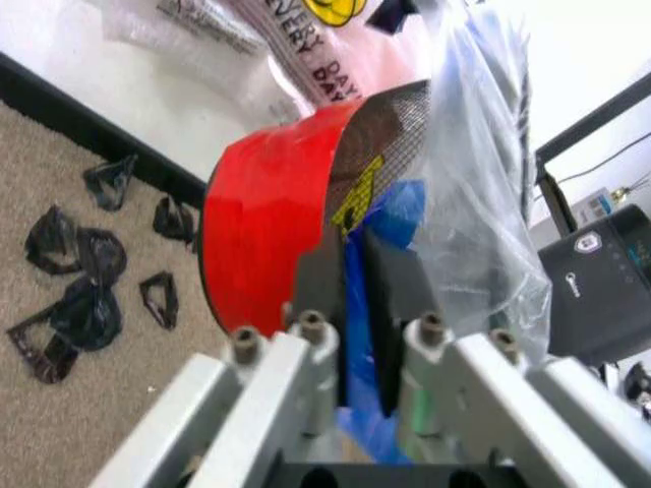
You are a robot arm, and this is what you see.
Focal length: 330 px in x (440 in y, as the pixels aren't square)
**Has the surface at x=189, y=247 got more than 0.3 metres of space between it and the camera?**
yep

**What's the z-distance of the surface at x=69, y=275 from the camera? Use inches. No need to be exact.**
15 inches

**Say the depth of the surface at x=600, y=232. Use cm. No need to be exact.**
64 centimetres

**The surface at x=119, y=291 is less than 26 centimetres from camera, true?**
nope

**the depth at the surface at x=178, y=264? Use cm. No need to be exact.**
52 centimetres

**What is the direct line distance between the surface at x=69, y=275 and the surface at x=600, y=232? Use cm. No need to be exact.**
89 centimetres

